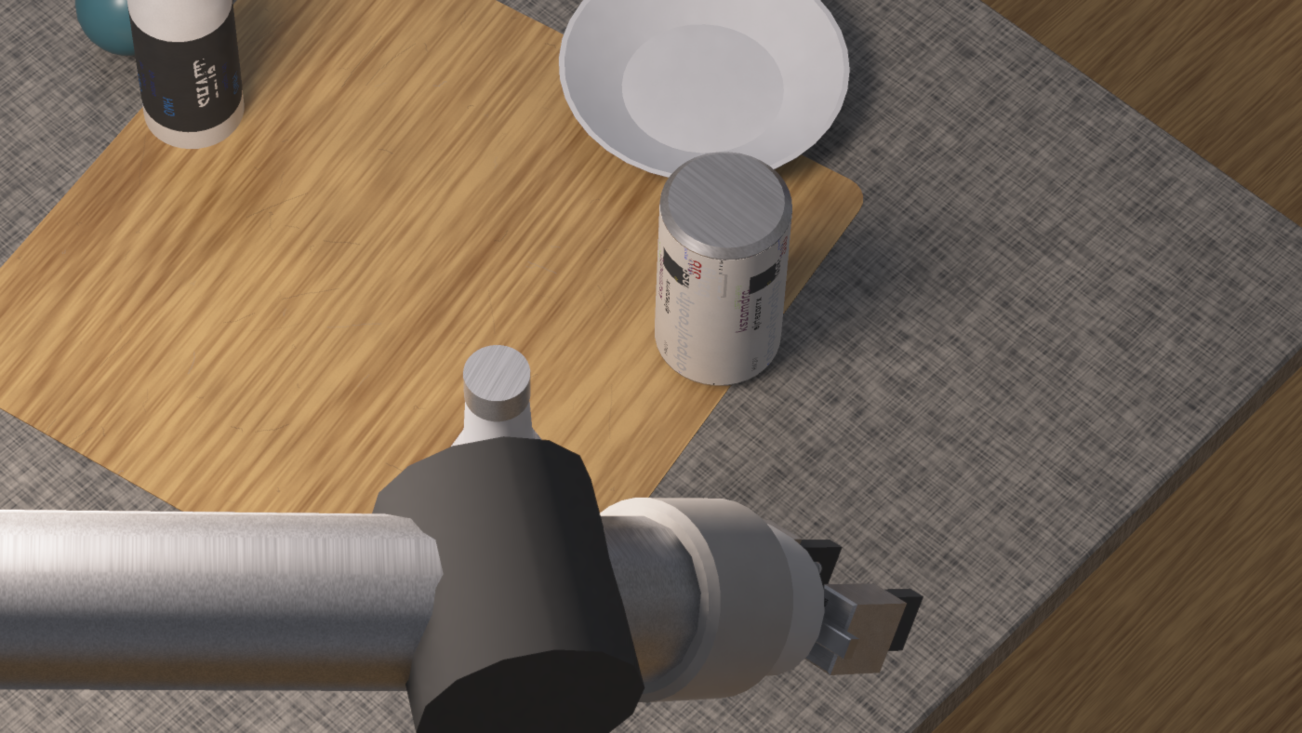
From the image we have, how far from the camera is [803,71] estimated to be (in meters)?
2.073

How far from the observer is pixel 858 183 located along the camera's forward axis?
6.709 feet

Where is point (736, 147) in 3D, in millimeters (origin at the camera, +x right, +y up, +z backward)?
(46, 118, -2050)

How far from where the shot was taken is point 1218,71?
3.007 m

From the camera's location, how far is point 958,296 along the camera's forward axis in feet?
6.580

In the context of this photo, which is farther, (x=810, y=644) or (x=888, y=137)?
(x=888, y=137)

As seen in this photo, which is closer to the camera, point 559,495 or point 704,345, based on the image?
point 559,495

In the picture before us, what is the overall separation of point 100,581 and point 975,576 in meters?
0.733

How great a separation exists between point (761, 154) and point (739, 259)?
17.7cm

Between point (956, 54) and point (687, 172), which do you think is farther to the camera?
point (956, 54)

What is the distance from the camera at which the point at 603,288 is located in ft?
6.568

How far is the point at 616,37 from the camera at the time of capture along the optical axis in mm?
2082

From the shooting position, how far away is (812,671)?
1.879 meters

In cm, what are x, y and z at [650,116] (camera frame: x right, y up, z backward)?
(0.0, 13.6, -206.0)

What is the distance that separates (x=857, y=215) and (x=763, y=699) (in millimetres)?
300

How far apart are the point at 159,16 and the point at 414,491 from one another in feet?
2.329

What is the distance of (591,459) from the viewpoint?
1.943 metres
